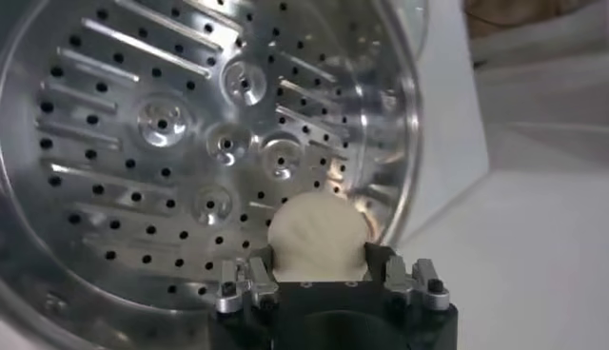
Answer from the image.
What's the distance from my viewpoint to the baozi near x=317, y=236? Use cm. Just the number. 22.5
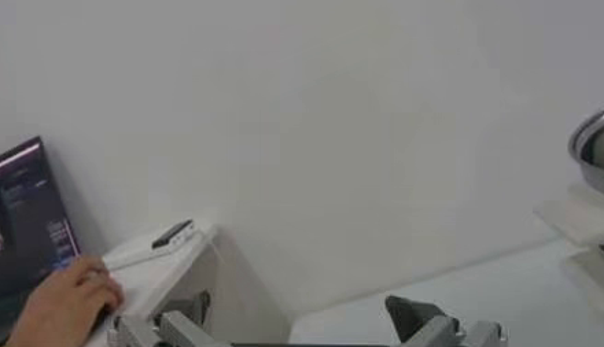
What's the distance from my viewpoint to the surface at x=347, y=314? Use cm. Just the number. 69.7
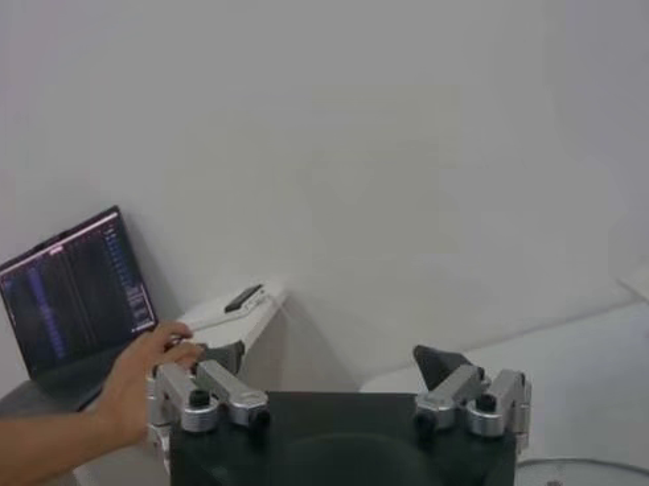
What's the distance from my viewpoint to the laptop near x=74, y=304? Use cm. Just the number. 80.3
